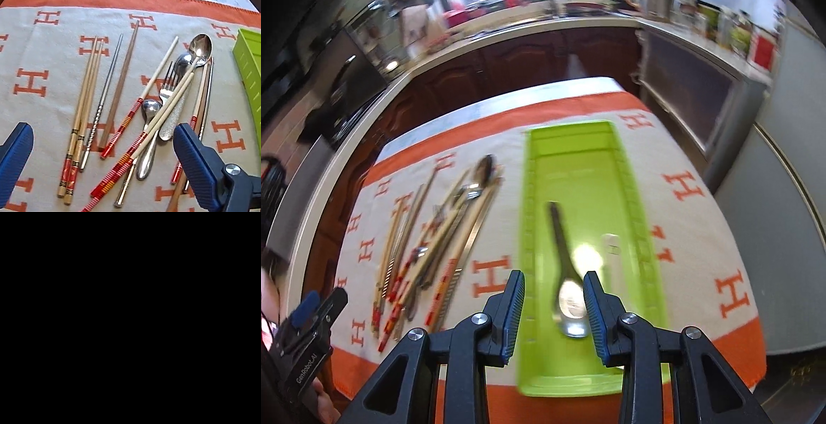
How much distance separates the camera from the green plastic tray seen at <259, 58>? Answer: 36.8 cm.
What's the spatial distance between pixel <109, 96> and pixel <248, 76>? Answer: 22.7 cm.
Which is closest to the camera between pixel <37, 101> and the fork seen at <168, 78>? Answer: Pixel <37, 101>.
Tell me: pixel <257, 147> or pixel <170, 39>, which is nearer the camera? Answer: Pixel <257, 147>.
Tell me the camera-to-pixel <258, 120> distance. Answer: 27.0 cm.
